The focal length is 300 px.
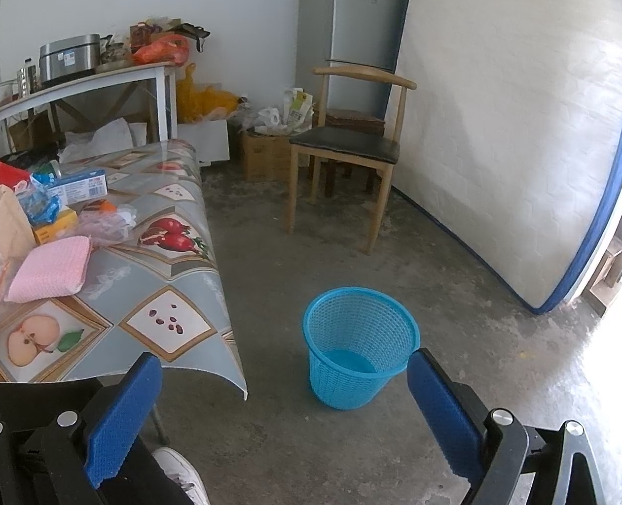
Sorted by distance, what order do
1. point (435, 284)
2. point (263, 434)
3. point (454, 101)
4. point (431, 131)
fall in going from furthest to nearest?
point (431, 131), point (454, 101), point (435, 284), point (263, 434)

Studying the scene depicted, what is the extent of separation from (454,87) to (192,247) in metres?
1.536

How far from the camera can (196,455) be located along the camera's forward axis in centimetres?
51.9

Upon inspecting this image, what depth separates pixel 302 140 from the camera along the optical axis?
3.597 ft

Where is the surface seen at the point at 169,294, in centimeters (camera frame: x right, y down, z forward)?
(-13.1, 3.8, 25.9)

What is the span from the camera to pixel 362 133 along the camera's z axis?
4.181 feet

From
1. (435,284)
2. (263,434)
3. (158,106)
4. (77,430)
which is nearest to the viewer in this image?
(77,430)

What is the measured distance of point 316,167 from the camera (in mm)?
1467

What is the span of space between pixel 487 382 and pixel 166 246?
35.61 inches

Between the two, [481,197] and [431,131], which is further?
[431,131]

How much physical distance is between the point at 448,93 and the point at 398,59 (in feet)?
1.726

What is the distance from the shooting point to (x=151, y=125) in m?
1.510

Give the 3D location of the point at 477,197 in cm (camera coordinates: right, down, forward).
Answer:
(78.8, -26.8, 126.7)

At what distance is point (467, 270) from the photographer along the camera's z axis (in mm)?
1209

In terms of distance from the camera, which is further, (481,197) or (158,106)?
(481,197)

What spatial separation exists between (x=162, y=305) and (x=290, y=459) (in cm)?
51.4

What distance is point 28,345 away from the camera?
0.180 meters

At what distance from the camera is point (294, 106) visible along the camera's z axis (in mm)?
1961

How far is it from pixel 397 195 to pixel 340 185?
358 mm

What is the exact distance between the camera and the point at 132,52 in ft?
3.186

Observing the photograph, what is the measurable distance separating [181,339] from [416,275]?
1059mm

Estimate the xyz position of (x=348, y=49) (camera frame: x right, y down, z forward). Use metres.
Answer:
(0.275, -1.310, 1.632)

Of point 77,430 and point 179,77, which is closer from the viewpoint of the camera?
point 77,430
